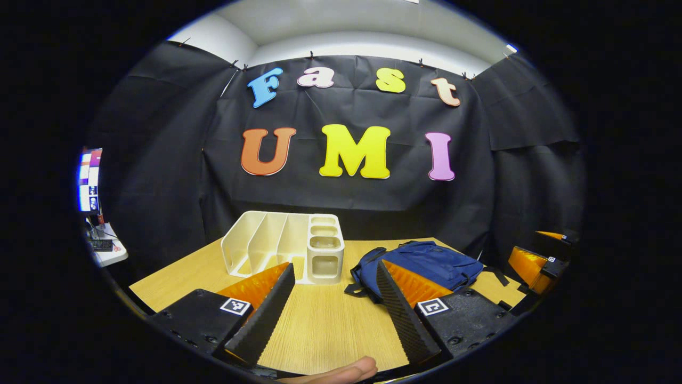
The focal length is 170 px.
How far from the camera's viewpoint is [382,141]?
786 mm

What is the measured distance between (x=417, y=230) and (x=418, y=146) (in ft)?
1.64

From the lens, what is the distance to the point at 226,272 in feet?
1.22

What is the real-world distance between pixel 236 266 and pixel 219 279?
3.64 inches

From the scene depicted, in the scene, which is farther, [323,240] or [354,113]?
[354,113]

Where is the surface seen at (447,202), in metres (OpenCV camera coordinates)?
(0.577, 0.053, 0.777)

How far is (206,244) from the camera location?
2.419 ft

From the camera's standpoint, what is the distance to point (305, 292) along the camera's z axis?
14.13 inches

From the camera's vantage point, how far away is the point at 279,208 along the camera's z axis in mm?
798

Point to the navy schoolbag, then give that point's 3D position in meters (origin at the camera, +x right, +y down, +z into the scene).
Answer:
[426, 264], at (0.243, 0.223, 0.392)

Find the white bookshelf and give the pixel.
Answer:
[277,240]

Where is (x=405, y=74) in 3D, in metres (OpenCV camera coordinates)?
(0.415, -0.864, 0.754)

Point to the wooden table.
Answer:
(325, 325)

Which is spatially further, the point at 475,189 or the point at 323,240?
the point at 475,189

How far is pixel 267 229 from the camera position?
56.4cm

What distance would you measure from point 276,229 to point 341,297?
35.5 centimetres

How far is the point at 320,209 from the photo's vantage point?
0.80m

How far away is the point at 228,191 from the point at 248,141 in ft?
1.07

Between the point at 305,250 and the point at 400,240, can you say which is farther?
the point at 400,240

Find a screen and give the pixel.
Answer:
[89,181]

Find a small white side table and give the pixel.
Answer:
[114,255]

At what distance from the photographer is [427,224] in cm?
80.7
